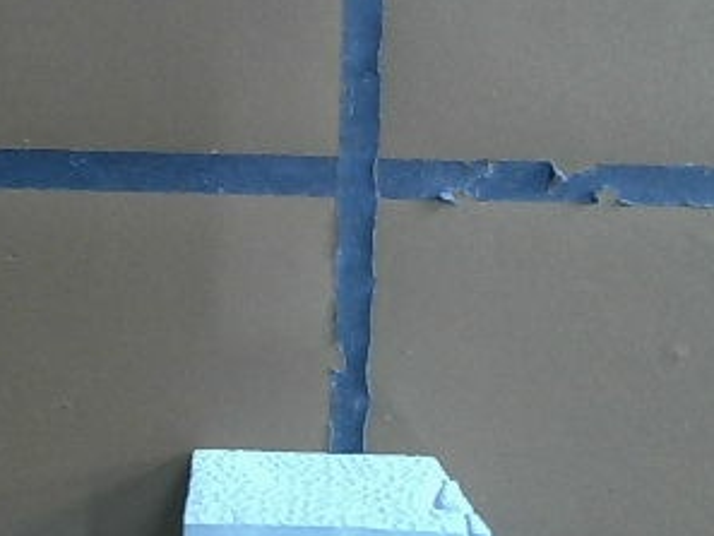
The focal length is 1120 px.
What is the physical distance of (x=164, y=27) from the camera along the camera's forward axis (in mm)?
263

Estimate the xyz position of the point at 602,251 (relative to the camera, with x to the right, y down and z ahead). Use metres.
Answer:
(0.059, -0.004, 0.279)

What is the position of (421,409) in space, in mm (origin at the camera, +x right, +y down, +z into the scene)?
(16, 35, 277)

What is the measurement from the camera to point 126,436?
0.883 feet

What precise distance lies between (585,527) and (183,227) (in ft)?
0.404

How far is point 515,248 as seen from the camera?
277 millimetres

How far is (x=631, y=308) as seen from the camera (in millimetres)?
281

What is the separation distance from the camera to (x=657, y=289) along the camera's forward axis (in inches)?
11.09

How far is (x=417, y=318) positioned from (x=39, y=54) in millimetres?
111

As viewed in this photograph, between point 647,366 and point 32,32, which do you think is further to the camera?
point 647,366

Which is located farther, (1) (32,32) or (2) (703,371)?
(2) (703,371)

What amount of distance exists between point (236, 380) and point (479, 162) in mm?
79

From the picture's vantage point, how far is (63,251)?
0.867ft

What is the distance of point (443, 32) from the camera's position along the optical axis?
271mm

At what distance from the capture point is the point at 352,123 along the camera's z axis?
0.270 metres

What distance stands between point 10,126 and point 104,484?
0.090 metres

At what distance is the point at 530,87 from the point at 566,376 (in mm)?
71

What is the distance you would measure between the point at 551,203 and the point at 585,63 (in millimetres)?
34

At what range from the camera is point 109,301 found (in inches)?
10.48

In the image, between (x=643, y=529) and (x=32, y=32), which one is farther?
(x=643, y=529)

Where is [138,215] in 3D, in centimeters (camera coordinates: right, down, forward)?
(-5.3, -1.3, 26.6)
